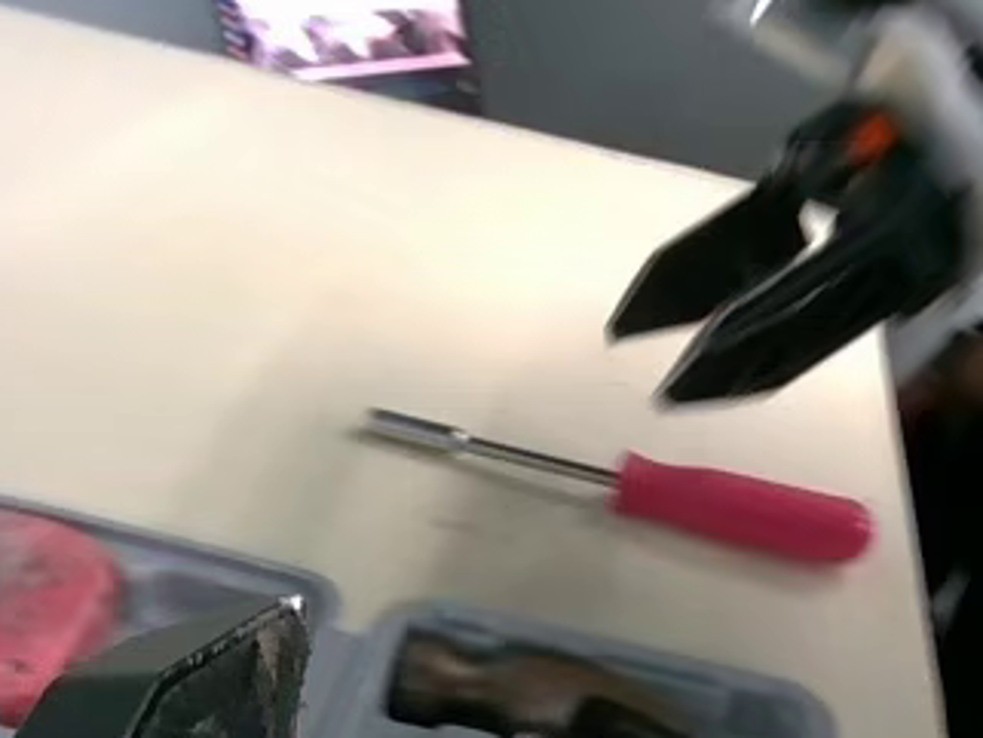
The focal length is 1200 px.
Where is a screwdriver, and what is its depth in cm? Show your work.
Position in the image: (736, 509)
Edge pixels: (365, 428), (870, 540)
Apparent size = √((870 - 365)² + (540 - 428)²) = 517 px
True size ≈ 17.0 cm
Distance from the camera = focal length × true size / apparent size = 1200 × 17.0 / 517 = 39.5 cm
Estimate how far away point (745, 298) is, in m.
0.304
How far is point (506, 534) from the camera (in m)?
0.369
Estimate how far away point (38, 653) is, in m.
0.262
